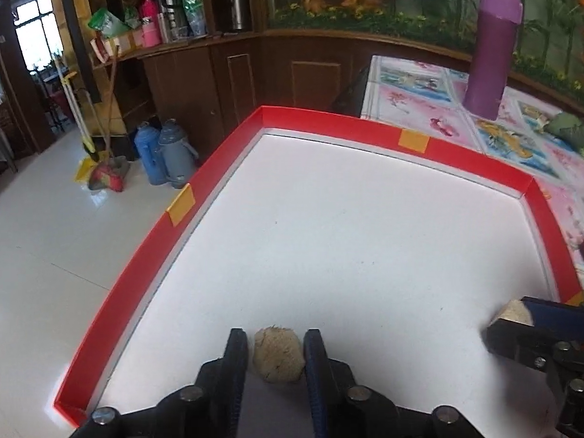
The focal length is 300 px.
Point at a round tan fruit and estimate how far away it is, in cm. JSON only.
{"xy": [278, 355], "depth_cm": 11.5}
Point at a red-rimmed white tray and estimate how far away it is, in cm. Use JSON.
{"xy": [125, 282], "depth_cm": 12.8}
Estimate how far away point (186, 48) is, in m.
1.056
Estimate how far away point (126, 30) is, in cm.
112.9
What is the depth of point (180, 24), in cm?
113.7
